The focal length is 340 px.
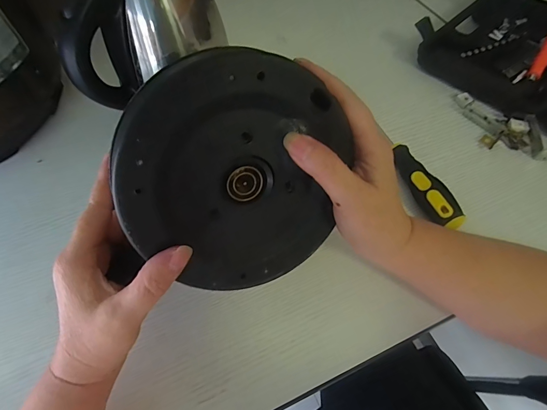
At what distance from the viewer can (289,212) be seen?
0.767 feet

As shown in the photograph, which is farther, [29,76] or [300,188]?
[29,76]

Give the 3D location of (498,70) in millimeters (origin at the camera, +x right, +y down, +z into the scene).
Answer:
(279, -168, 419)

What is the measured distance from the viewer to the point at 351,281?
31.0 centimetres

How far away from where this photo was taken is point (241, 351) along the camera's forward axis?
28.3 cm

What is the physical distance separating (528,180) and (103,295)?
42.0cm

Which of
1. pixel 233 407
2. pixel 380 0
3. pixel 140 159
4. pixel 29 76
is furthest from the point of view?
pixel 380 0

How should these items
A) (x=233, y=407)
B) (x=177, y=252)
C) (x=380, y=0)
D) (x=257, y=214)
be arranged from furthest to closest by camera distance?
(x=380, y=0) > (x=233, y=407) > (x=257, y=214) > (x=177, y=252)

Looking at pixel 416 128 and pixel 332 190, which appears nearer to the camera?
pixel 332 190

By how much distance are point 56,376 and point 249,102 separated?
7.98 inches

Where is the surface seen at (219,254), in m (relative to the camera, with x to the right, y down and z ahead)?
(-0.036, 0.033, 0.222)

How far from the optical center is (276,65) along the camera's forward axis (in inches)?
7.26

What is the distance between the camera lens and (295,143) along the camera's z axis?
7.99 inches

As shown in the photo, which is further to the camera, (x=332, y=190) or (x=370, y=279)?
(x=370, y=279)

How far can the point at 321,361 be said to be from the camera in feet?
0.927

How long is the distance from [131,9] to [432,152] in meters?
0.356

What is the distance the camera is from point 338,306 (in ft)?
0.995

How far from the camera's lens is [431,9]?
52.2 cm

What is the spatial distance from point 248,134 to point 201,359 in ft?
0.634

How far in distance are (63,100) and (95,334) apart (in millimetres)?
365

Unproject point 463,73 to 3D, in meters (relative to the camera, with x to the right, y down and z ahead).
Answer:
(0.242, -0.168, 0.429)

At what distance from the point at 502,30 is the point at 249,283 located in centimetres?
50.3

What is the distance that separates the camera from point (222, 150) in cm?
19.8
